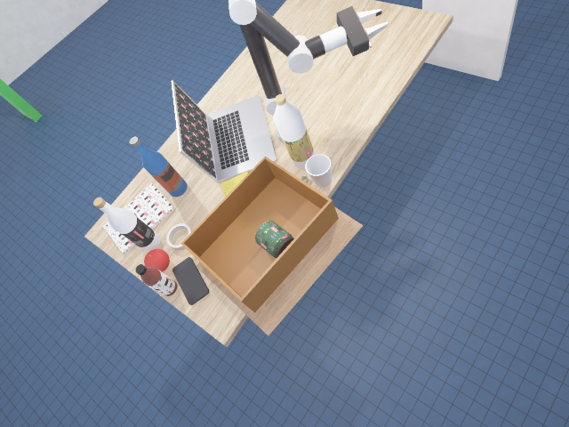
If I'm looking through this camera, how far away is pixel column 476, row 41? Reply in plain English.
From the viewpoint of this photo, pixel column 476, row 41 is 207 centimetres away.
If I'm looking through this camera, how far away is the phone at pixel column 190, row 281? Reply in plain English.
From the viewpoint of this photo, the phone at pixel column 190, row 281 is 140 centimetres away.
If I'm looking through this camera, how far away is pixel column 172, row 190? Reply in plain English.
From the viewpoint of this photo, pixel column 172, row 190 is 157 centimetres away.
If I'm looking through this camera, how far away is the bottle at pixel column 160, row 169? Reply in plain English.
From the viewpoint of this photo, the bottle at pixel column 160, row 169 is 146 centimetres away.
If I'm looking through this camera, how far away is the book at pixel column 147, row 211? Reply in plain English.
From the viewpoint of this photo, the book at pixel column 147, row 211 is 159 centimetres away.
